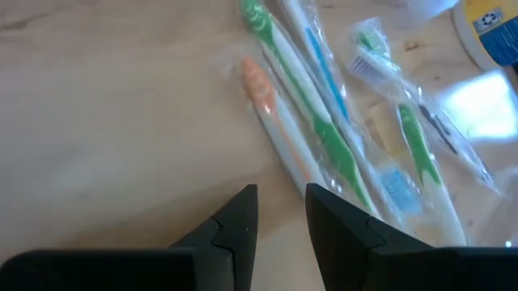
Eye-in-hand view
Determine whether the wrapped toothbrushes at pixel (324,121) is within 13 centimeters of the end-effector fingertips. yes
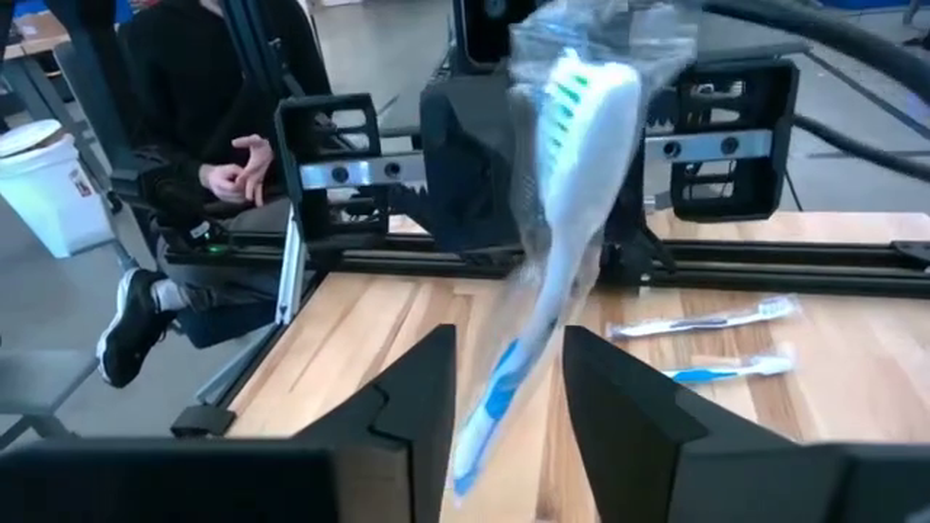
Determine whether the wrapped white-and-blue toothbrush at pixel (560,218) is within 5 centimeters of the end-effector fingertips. yes
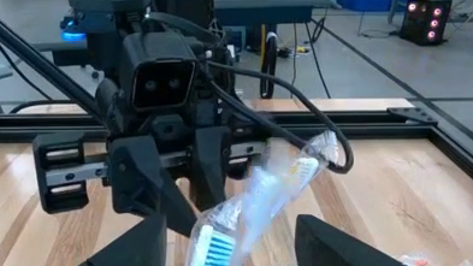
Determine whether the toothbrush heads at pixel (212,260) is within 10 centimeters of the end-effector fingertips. yes
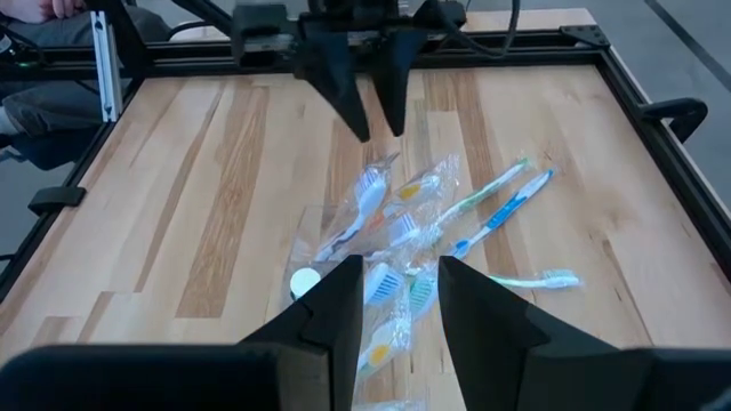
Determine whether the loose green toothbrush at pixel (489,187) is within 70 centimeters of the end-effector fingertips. yes
